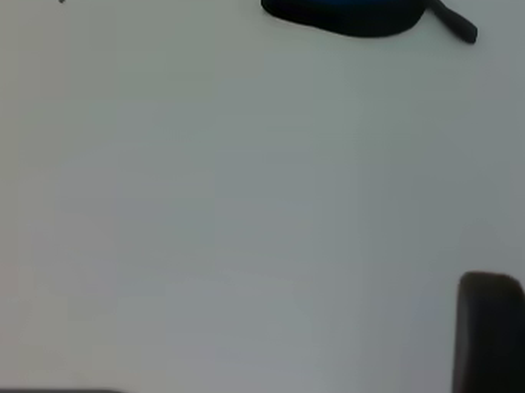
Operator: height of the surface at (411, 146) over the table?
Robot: 0 mm
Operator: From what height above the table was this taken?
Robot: 474 mm
